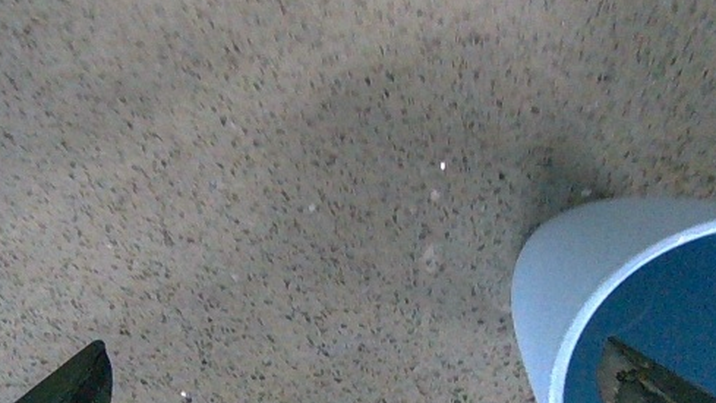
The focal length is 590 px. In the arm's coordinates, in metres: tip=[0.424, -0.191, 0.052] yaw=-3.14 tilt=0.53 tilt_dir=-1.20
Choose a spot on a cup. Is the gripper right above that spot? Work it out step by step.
Cup: pixel (570, 318)
Where the gripper would land: (377, 280)
Gap right in the image ~ 0.044 m
Gap up in the image ~ 0.005 m (measured parallel to the ground, though from here the point appears below the landing spot)
Image right, in the arm's axes = (cos(yaw), sin(yaw)) = (cos(-3.14), sin(-3.14)) = (-1.000, -0.002)
Image up, in the arm's axes = (-sin(yaw), cos(yaw)) = (0.002, -1.000)
Move = gap right * image right + gap up * image up = 0.044 * (-1.000, -0.002) + 0.005 * (0.002, -1.000) = (-0.044, -0.005) m
Target = tip + move = (0.424, -0.191) + (-0.044, -0.005) = (0.380, -0.196) m
Length of the move = sqrt((-0.044)**2 + (-0.005)**2) = 0.044 m
Lined up (within 0.02 m)? 0.044 >= 0.02, so no
